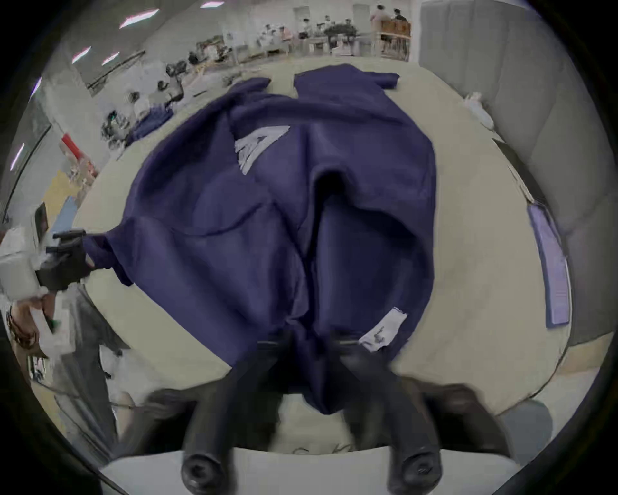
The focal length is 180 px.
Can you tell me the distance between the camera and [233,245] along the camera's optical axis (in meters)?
0.140

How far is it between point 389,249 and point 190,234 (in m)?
0.170

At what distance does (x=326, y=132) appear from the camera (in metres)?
0.167

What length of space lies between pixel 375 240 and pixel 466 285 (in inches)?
3.63

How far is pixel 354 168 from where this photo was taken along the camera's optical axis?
144 millimetres

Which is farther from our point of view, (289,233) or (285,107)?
(285,107)

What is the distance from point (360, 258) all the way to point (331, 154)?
3.90 inches

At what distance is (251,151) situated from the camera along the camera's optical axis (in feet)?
0.601

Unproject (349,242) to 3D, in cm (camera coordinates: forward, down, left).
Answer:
(12.3, -0.4, -2.7)

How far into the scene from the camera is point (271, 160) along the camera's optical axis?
169 millimetres

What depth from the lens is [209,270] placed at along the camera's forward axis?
0.134 meters

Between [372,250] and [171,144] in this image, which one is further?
[171,144]

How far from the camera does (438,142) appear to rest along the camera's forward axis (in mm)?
172

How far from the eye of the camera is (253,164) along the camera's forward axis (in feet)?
0.571

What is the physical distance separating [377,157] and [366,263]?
0.105 m

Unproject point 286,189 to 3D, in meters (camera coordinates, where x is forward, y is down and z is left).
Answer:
(0.150, -0.049, 0.019)
